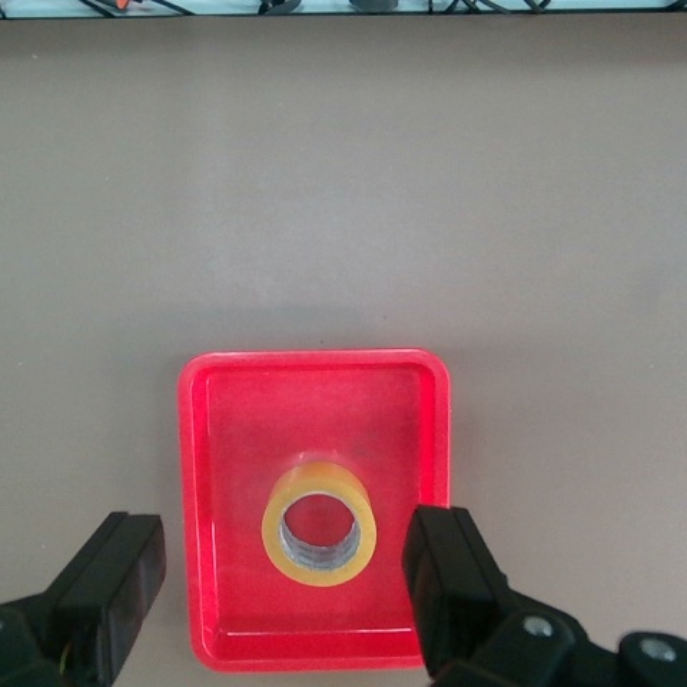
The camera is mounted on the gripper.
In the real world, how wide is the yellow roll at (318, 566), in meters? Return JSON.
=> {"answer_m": 0.107}
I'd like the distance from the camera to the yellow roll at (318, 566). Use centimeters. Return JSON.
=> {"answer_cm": 54.8}
